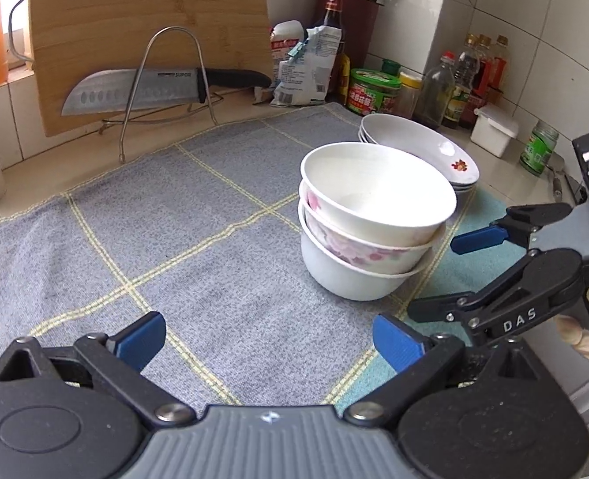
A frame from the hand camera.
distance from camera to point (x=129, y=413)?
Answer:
approx. 51 millimeters
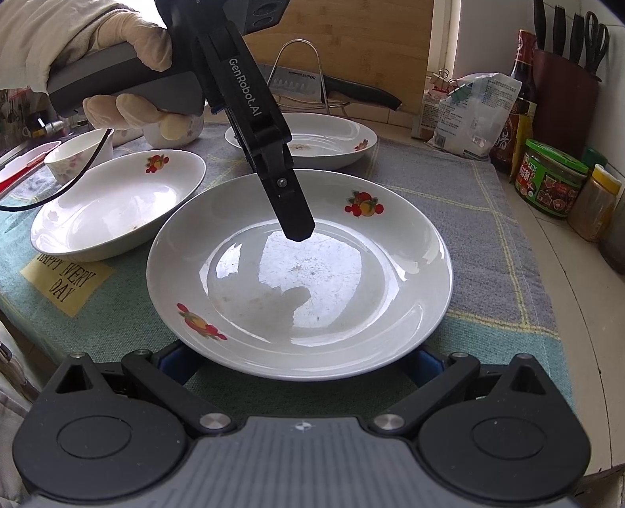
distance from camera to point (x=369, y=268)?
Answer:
approx. 190 millimeters
